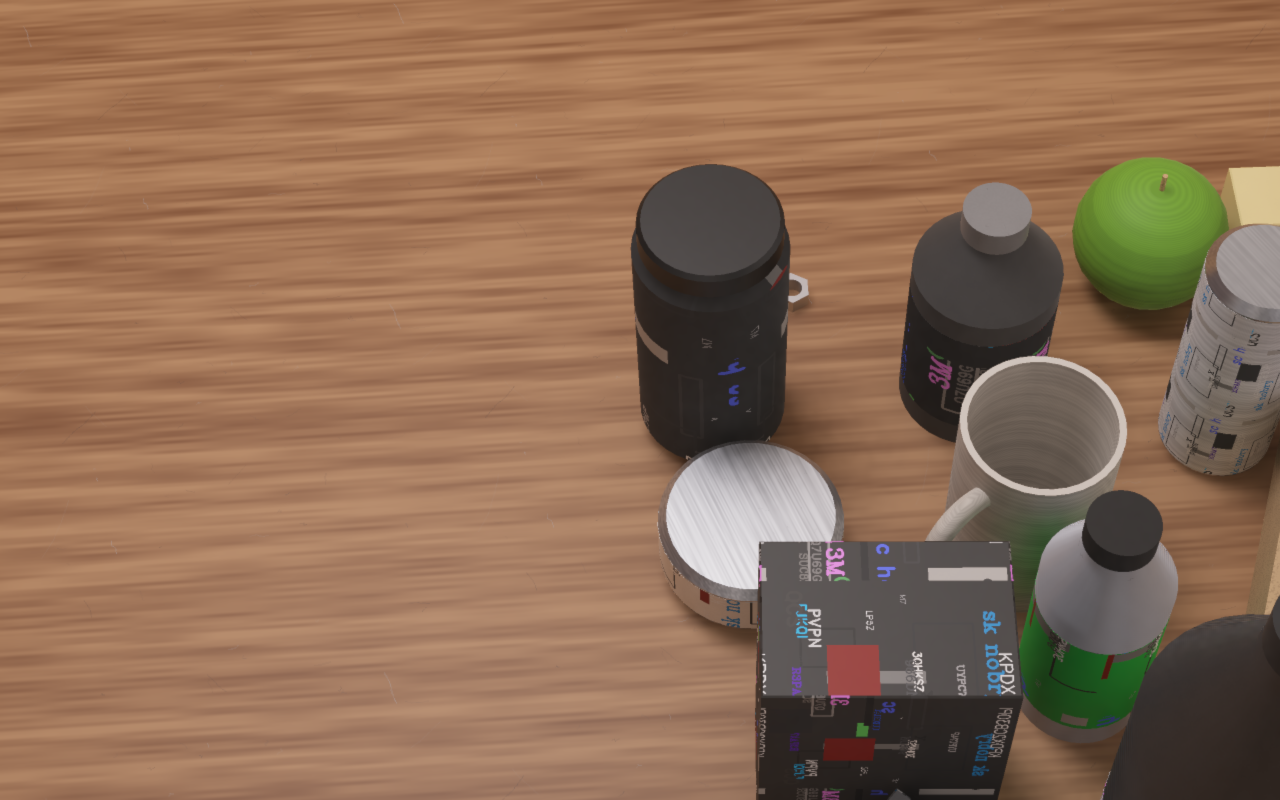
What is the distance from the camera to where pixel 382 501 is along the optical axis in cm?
105.4

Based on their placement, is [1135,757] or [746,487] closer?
[1135,757]

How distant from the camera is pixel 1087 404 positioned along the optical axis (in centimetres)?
96.9

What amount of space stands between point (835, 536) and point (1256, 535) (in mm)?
201

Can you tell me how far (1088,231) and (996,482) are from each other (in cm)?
19.2

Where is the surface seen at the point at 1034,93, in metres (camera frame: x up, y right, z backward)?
(0.164, 0.211, -1.180)

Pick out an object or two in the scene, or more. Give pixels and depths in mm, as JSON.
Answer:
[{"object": "jar", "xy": [710, 308], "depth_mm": 949}, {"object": "box", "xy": [885, 669], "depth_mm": 820}]

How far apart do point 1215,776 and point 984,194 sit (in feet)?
1.132

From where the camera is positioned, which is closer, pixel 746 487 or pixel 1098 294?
pixel 746 487

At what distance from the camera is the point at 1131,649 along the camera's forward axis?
0.900m

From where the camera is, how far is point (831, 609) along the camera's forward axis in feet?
2.738

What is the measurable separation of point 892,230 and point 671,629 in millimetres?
255

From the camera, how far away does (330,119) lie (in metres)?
1.187

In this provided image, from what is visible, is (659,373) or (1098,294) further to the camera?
(1098,294)

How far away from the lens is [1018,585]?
98.9cm

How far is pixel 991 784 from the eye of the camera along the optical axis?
0.878 metres

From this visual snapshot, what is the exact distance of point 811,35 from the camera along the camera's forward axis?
3.965ft

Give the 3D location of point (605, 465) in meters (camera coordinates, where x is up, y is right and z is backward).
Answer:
(-0.032, -0.017, -1.061)
